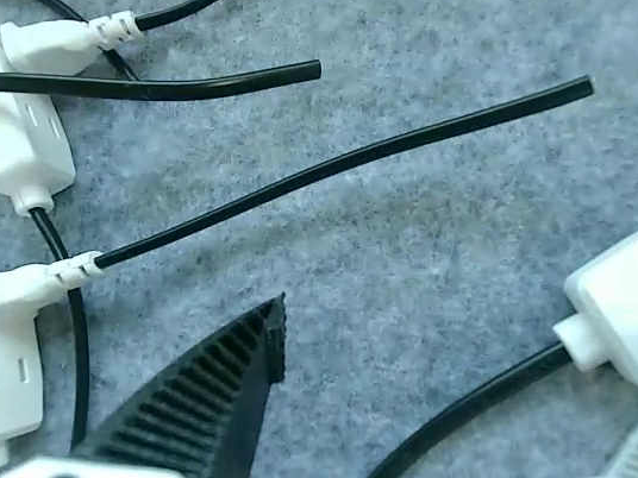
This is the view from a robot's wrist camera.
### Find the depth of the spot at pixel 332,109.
14.9cm

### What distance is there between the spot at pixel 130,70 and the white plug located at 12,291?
7.6cm

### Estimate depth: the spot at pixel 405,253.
13.8cm

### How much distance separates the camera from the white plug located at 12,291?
14.3cm

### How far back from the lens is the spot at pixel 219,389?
9.9cm

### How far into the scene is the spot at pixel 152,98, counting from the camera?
13.9cm

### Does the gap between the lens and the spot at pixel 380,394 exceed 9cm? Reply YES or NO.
YES

